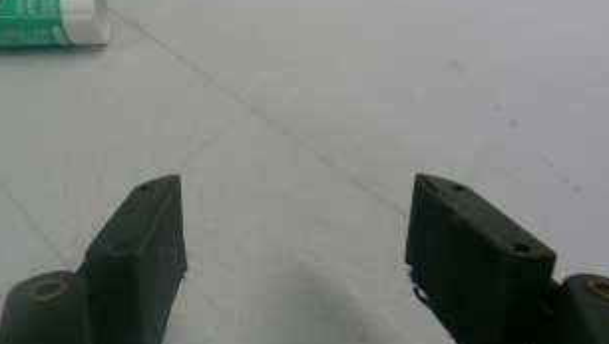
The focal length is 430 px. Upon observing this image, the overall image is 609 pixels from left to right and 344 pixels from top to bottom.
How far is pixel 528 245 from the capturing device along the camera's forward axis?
0.075 meters

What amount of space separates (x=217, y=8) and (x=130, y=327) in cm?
18.6

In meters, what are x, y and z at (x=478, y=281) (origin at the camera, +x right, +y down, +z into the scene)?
(0.030, 0.019, 0.079)

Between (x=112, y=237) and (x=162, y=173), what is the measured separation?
8.7 centimetres

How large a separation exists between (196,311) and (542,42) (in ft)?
0.679

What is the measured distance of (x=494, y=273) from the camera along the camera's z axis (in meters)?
0.074

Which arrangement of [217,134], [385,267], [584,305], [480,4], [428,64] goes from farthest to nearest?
1. [480,4]
2. [428,64]
3. [217,134]
4. [385,267]
5. [584,305]

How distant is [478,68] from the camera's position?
20.9 centimetres

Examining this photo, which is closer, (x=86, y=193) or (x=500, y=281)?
(x=500, y=281)

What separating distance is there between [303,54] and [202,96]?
0.175 feet

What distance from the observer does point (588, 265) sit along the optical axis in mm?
153

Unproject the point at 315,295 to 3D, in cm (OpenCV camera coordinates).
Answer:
(0.3, 3.9, 13.5)

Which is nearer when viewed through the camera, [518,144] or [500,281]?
[500,281]

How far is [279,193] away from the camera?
0.156 metres

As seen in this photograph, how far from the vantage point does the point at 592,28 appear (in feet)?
0.778

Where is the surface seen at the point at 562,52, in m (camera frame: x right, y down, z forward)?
(0.123, -0.057, 0.223)

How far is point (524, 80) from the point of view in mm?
207

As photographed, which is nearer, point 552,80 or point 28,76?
point 28,76

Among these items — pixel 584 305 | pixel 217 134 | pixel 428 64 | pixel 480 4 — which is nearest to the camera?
pixel 584 305

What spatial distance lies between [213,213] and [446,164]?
0.091 metres

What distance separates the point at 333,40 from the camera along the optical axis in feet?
0.694

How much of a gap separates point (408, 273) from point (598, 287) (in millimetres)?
75

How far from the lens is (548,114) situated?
19.6 centimetres
